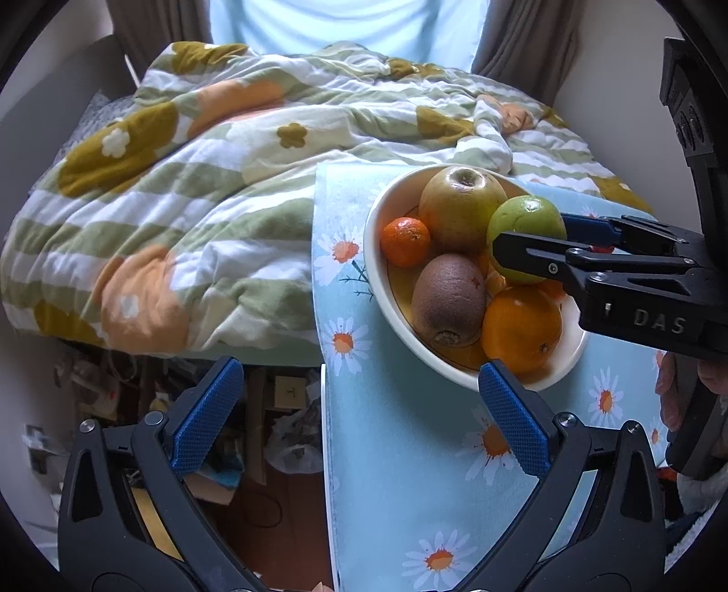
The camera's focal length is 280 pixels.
Along the camera's viewing axis, the rumpled flowered duvet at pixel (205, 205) is 46.5 cm out.
A grasp on the kiwi requires a jaw opening of about 4.7 cm.
Of the green apple and the kiwi, the one nearer the lens is the green apple.
